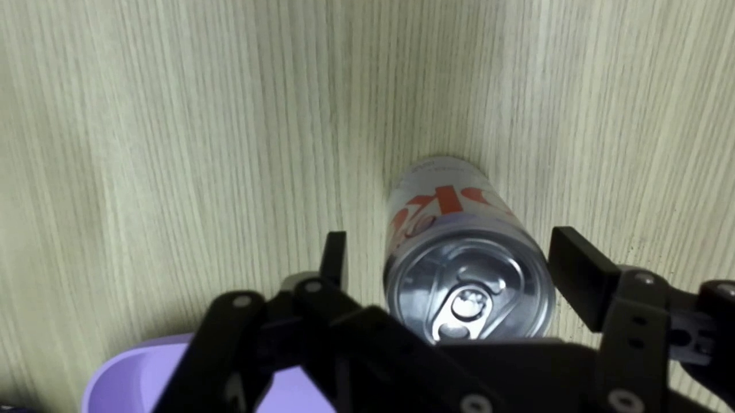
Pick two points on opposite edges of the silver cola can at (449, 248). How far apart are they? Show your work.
Real span: about 5.0 cm
Edge pixels: (386, 252), (536, 243)
Span in the image = sqrt((536 - 386)^2 + (252 - 243)^2) = 150 px
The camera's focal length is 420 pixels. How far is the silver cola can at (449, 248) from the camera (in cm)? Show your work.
Distance = focal length * real span / span in the image = 420 * 5.0 / 150 = 14.0 cm
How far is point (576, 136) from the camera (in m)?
0.217
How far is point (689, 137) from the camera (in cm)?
21.3
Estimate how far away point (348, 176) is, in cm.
23.3
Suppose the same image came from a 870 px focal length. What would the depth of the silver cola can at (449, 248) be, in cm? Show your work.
Distance = focal length * real span / span in the image = 870 * 5.0 / 150 = 29.0 cm
